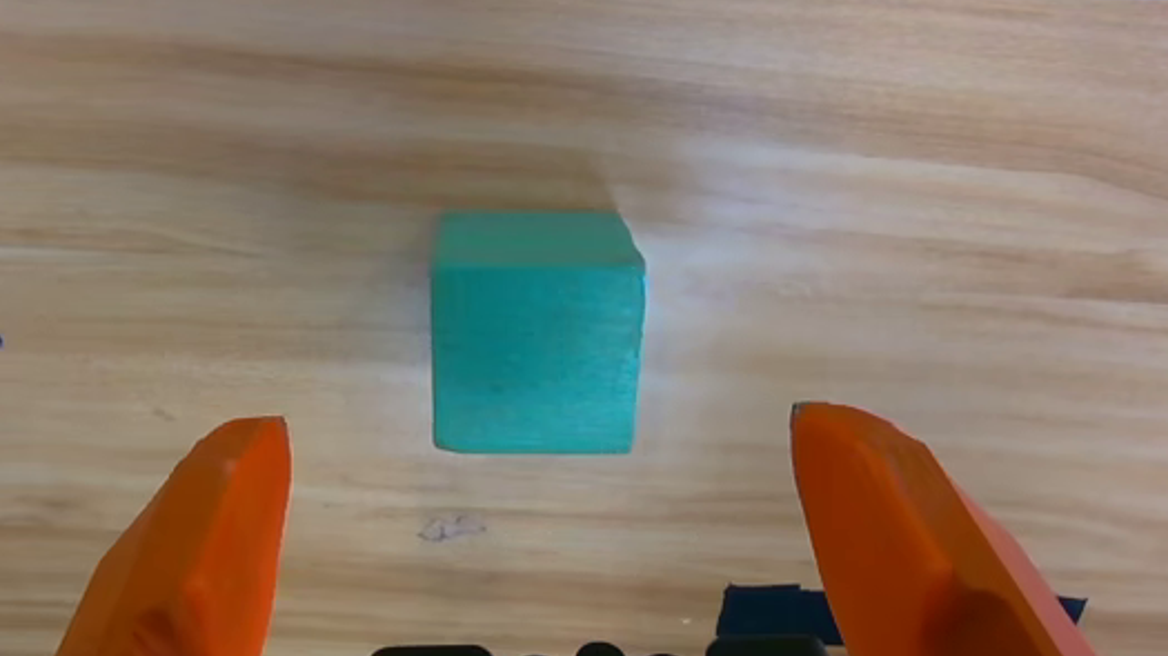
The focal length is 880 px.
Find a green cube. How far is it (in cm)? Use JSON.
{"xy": [537, 292], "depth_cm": 16.2}
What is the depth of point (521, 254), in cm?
16.6
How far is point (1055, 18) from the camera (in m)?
0.18
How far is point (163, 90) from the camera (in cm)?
18.5
